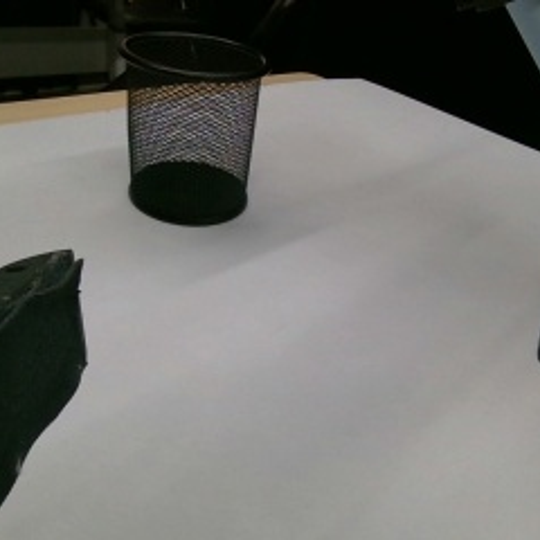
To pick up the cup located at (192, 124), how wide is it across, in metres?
It's about 0.076 metres across.
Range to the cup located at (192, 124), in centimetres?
27.8 centimetres, roughly.
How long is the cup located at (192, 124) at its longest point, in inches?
Best guess, 4.9 inches.
